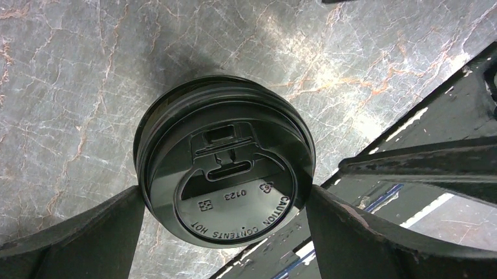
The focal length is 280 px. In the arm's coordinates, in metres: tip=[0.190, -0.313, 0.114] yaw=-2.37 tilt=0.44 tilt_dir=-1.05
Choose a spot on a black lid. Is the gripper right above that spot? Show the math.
Black lid: pixel (225, 177)
Going straight down, the gripper lands at: (223, 190)
Error right in the image: about 0.000 m
Error up in the image: about 0.017 m
Image right, in the arm's axes = (cos(yaw), sin(yaw)) = (cos(-2.37), sin(-2.37)) = (-0.717, -0.697)
Image up, in the arm's axes = (-sin(yaw), cos(yaw)) = (0.697, -0.717)
Move = error right * image right + error up * image up = 0.000 * (-0.717, -0.697) + 0.017 * (0.697, -0.717) = (0.012, -0.012) m
Target = tip + move = (0.190, -0.313) + (0.012, -0.012) = (0.202, -0.325) m
Distance to move = sqrt(0.012^2 + (-0.012)^2) = 0.017 m
Lined up (within 0.02 m)? 0.017 < 0.02, so yes
